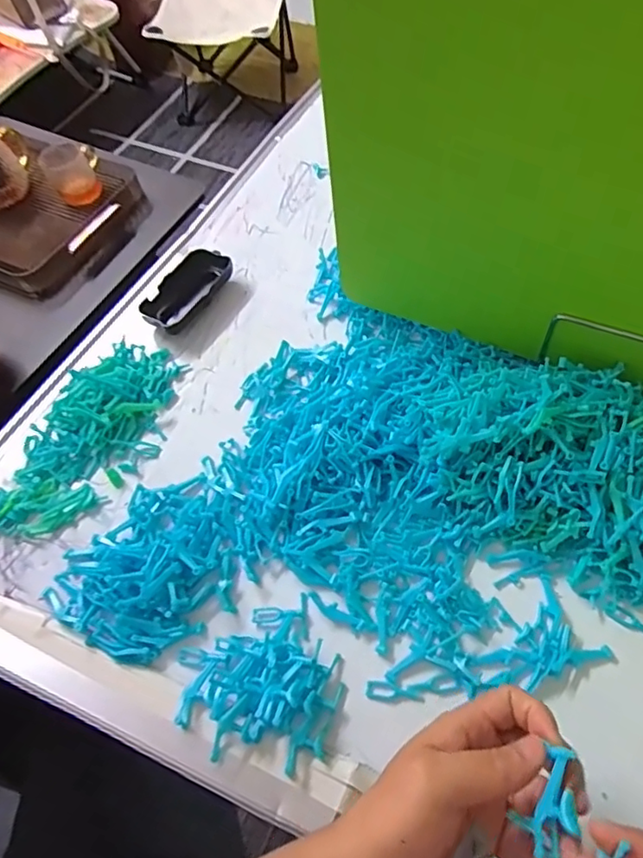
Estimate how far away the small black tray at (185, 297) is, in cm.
60.2
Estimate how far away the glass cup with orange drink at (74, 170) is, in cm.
80.9
